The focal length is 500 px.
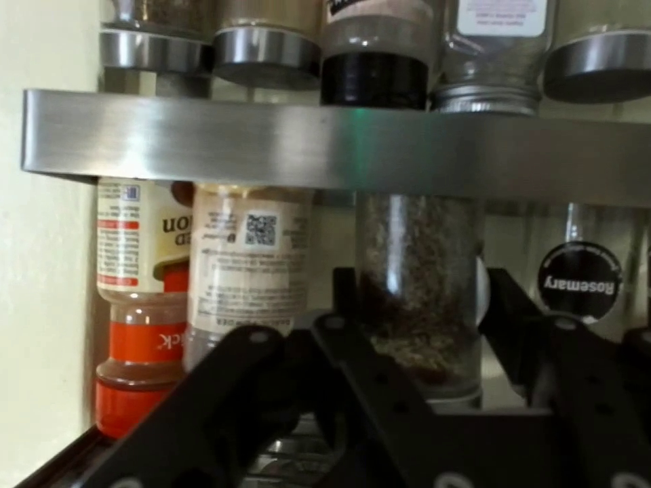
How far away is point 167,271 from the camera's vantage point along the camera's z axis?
0.611 feet

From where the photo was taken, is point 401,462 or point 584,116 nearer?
point 401,462

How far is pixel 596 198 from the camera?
14.7cm

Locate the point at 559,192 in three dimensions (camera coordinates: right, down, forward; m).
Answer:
(0.069, -0.015, 0.147)

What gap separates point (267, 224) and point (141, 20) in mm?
97

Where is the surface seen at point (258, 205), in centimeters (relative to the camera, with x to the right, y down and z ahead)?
(-2.2, -1.3, 16.4)

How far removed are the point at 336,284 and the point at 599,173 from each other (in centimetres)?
8.4

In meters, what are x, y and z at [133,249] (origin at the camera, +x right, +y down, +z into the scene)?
(-0.071, 0.002, 0.184)

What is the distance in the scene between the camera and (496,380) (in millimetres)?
229

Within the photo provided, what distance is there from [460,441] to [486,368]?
6.56 inches

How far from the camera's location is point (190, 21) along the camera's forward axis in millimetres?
196

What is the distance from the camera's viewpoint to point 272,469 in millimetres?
206

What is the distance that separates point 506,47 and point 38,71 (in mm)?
192

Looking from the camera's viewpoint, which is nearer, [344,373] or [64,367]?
[344,373]

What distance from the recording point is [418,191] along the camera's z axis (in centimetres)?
14.8

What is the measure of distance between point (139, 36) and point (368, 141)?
4.20 inches

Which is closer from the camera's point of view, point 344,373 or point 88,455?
point 344,373

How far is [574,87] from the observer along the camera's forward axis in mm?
193

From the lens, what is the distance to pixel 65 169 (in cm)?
15.0

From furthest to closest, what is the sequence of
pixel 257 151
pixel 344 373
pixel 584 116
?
pixel 584 116
pixel 257 151
pixel 344 373

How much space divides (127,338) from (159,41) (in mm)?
115

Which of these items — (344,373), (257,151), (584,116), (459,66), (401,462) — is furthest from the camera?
(584,116)

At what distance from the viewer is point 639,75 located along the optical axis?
0.179 m
